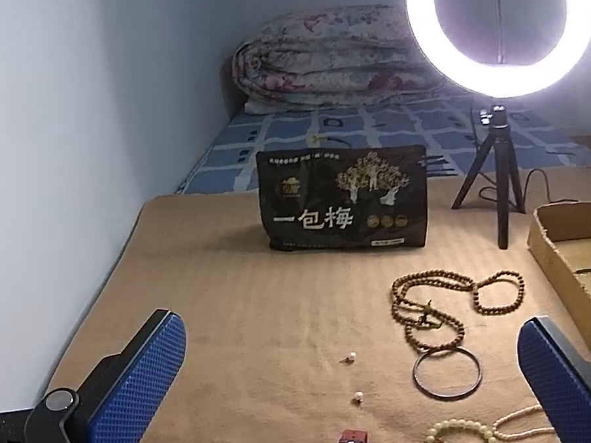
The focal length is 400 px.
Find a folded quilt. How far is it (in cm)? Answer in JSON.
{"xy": [327, 57], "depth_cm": 122.2}
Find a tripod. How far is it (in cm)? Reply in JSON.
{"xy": [499, 6], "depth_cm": 46.4}
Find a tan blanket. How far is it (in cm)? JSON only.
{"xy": [228, 313], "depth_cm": 46.9}
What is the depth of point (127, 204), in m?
0.631
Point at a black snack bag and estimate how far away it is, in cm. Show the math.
Pixel: (342, 197)
Endpoints: (259, 201), (427, 197)
Span in pixels = sqrt((427 - 259)^2 + (201 - 197)^2) = 168 px
True span ≈ 23.5 cm
Distance from the camera = focal length * true span / span in pixels = 400 * 23.5 / 168 = 56.0 cm
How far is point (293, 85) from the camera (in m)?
1.244
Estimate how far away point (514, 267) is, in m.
0.516
